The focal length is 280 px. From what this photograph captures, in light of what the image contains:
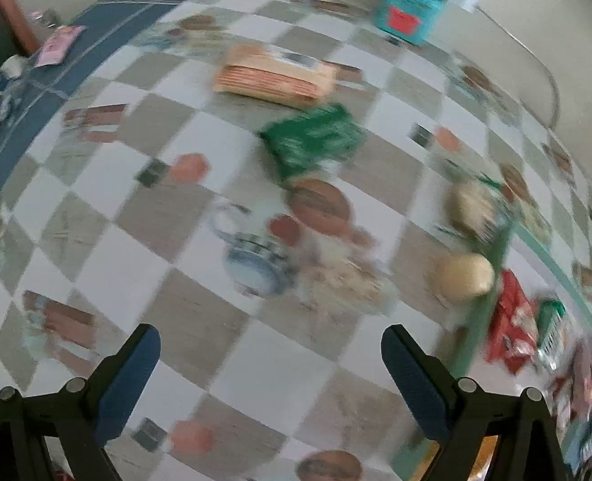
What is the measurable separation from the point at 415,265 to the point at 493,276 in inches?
2.87

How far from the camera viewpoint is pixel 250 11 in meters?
0.28

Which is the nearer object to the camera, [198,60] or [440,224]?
[440,224]

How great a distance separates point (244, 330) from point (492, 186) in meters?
0.26

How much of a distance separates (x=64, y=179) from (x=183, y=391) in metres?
0.22

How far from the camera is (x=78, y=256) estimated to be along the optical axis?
17.6 cm

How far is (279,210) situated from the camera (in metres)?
0.20

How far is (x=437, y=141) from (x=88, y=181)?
1.102 feet

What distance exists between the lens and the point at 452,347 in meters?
0.19

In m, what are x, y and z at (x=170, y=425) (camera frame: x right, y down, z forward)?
(-0.086, 0.133, 0.151)

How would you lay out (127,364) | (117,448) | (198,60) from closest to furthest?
1. (127,364)
2. (117,448)
3. (198,60)

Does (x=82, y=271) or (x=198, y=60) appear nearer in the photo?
(x=82, y=271)

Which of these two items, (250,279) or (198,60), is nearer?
(250,279)

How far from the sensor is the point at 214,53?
249mm

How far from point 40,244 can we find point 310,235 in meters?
0.24

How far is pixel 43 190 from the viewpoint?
18.6cm

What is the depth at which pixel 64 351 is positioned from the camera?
0.15 metres

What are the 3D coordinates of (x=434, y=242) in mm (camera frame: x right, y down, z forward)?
(116, 1, 212)

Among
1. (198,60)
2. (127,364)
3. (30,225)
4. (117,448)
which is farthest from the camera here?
(198,60)

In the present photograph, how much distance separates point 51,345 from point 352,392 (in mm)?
246

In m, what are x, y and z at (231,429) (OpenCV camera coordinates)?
(-0.042, 0.132, 0.157)

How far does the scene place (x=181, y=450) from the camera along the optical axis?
14.5cm

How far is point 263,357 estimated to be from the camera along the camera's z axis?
0.17 m
